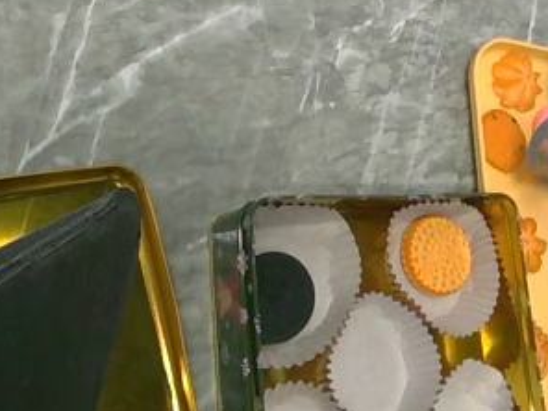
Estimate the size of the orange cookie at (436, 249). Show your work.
Real span ≈ 4.7 cm
Edge pixels: (436, 215), (436, 295)
Apparent span = 295 - 215 = 80 px
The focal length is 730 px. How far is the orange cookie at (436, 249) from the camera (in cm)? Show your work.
Distance from the camera = focal length · real span / apparent span = 730 · 4.7 / 80 = 42.9 cm
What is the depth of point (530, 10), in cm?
55.9
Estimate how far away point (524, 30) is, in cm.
54.9
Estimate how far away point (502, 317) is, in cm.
43.0
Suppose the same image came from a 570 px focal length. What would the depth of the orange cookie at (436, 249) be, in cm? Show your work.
Distance from the camera = focal length · real span / apparent span = 570 · 4.7 / 80 = 33.5 cm
